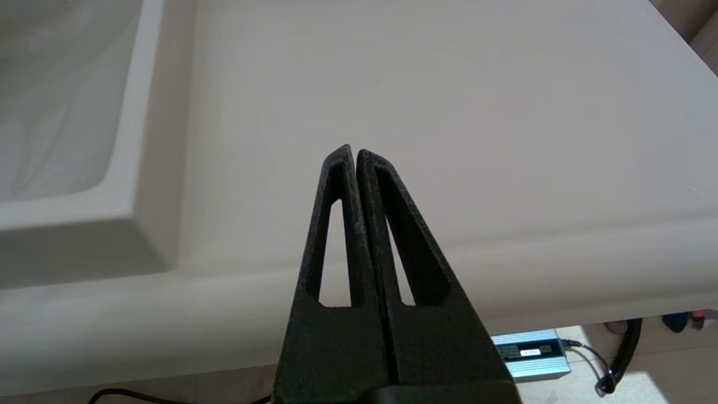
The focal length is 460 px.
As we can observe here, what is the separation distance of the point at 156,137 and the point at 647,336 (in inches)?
46.60

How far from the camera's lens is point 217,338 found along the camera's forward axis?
0.778 feet

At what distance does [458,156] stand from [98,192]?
0.207m

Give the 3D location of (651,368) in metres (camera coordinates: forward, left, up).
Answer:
(1.044, -0.630, -0.360)

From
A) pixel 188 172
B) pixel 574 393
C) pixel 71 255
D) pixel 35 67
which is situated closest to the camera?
pixel 71 255

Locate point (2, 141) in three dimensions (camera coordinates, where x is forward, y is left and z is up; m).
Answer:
(0.337, 0.283, 0.048)

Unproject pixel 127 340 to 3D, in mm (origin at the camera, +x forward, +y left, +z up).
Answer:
(230, 120, -72)

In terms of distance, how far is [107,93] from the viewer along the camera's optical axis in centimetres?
35.6

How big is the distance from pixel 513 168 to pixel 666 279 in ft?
0.338

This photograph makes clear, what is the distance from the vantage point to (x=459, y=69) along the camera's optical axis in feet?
1.113

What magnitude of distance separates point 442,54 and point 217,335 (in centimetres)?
25.4

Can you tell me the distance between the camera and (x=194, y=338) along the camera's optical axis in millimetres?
235

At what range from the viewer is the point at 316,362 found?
0.240ft

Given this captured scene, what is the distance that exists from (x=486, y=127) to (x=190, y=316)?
21.8 cm

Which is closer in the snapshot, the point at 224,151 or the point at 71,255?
the point at 71,255

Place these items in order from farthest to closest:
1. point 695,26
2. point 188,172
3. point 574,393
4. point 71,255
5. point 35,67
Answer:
point 574,393 → point 695,26 → point 35,67 → point 188,172 → point 71,255

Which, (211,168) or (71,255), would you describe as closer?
(71,255)

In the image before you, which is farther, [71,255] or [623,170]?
[623,170]

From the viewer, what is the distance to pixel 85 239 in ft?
0.682

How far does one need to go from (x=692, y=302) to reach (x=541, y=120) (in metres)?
0.140

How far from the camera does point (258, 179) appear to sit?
0.279 metres

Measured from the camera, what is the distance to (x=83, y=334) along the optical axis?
225mm

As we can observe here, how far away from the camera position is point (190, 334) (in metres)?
0.234
